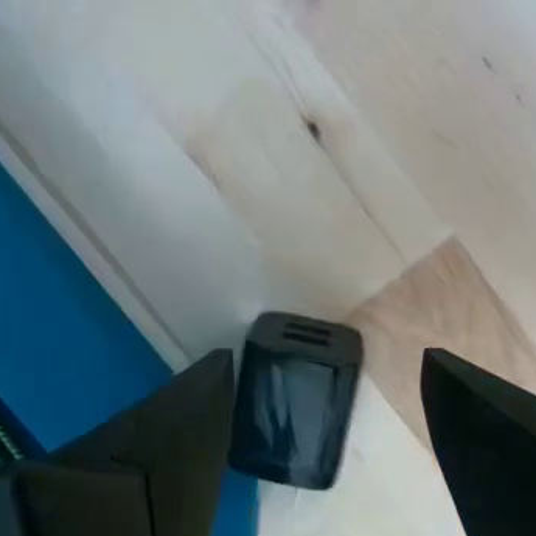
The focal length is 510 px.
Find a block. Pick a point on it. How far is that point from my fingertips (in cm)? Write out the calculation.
Where the fingertips would meet: pixel (333, 372), depth ≈ 11.0 cm
Block: pixel (295, 400), depth ≈ 12.9 cm
Forward = object depth − fingertip depth = 12.9 − 11.0 = 1.9 cm
Right of the fingertips ≈ -0.8 cm
Down from the fingertips ≈ 1.1 cm
Total distance = √(forward² + right² + down²) = √(1.9² + (-0.8)² + 1.1²) = 2.3 cm
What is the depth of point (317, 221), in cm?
15.0
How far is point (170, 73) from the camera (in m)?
0.147
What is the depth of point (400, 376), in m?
0.157
